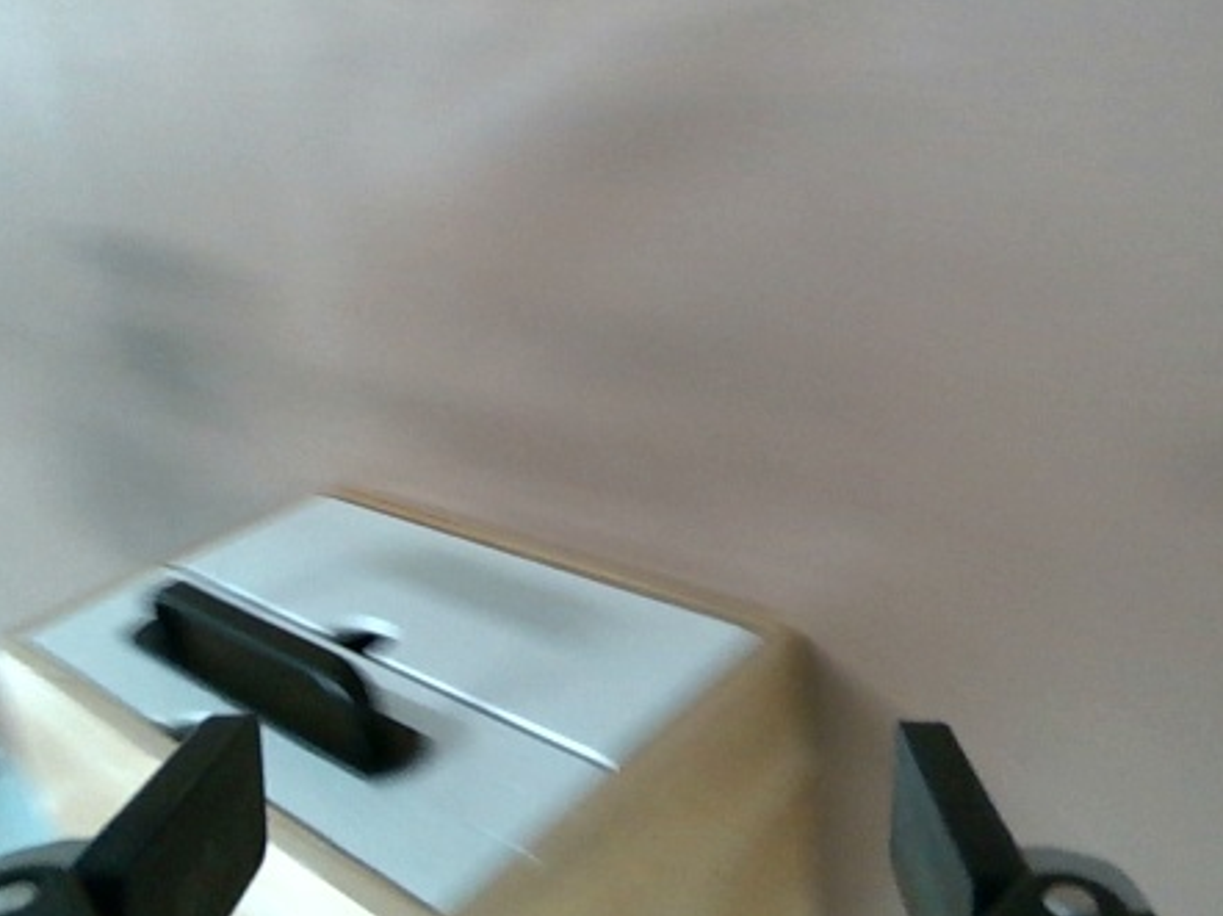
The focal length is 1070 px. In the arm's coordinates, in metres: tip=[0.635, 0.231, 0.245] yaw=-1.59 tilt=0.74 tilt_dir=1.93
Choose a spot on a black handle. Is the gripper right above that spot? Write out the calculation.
Black handle: at (275, 673)
Going straight down, the gripper lands at: (1116, 323)
Gap right in the image ≈ -0.251 m
Gap up in the image ≈ -0.156 m
Image right, in the arm's axes = (cos(yaw), sin(yaw)) = (cos(-1.59), sin(-1.59)) = (-0.019, -1.000)
Image up, in the arm's axes = (-sin(yaw), cos(yaw)) = (1.000, -0.019)
Move = gap right * image right + gap up * image up = -0.251 * (-0.019, -1.000) + (-0.156) * (1.000, -0.019) = (-0.151, 0.254) m
Target = tip + move = (0.635, 0.231) + (-0.151, 0.254) = (0.484, 0.485) m
Length of the move = sqrt((-0.151)^2 + 0.254^2) = 0.295 m
Lined up (within 0.02 m)? 0.295 >= 0.02, so no
